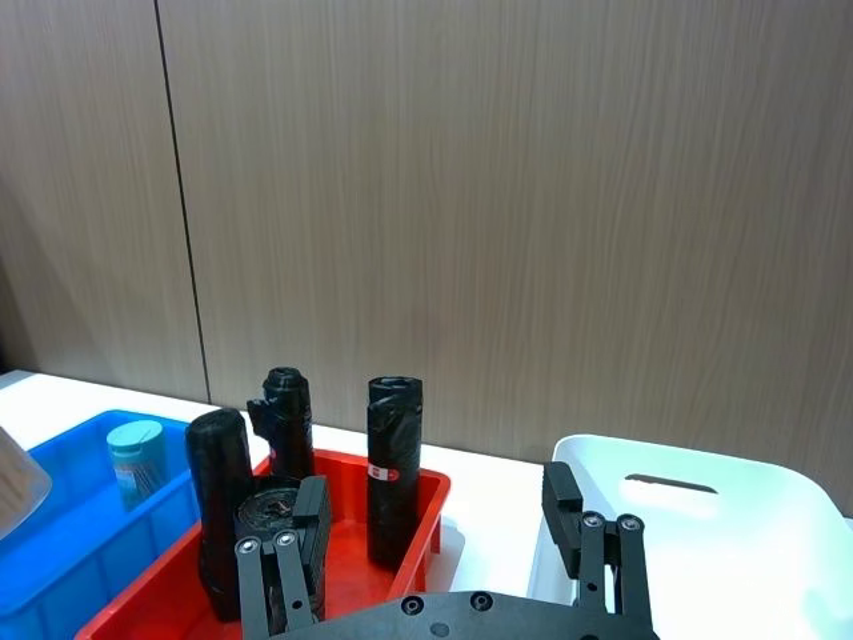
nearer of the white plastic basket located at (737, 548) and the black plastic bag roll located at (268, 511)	The black plastic bag roll
